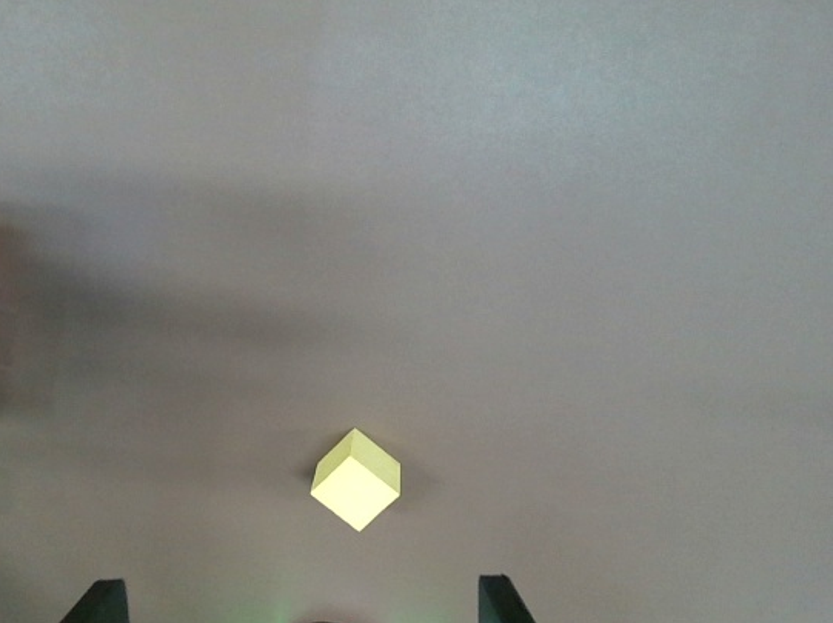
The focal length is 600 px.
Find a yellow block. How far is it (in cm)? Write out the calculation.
Position in the image: (359, 479)
Edges: (326, 455), (387, 505)
Size in the image = √((387 − 326)² + (505 − 455)²) = 79 px
Physical size ≈ 7.9 cm
Depth = focal length × physical size / size in the image = 600 × 7.9 / 79 = 60.0 cm
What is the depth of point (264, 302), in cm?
56.8
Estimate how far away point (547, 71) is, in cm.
47.5
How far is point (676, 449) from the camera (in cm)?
59.0
